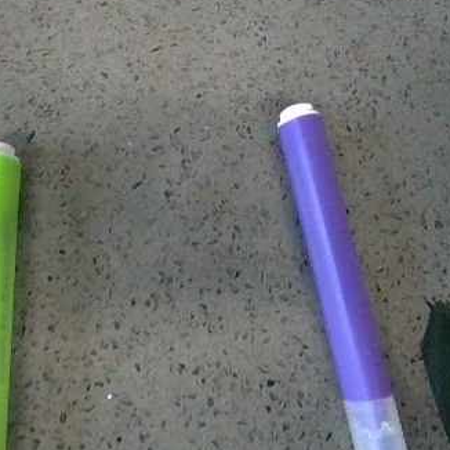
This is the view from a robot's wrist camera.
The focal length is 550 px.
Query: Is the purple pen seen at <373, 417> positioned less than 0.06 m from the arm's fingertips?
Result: no
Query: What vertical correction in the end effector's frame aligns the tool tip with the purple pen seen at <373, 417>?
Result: 0.062 m down
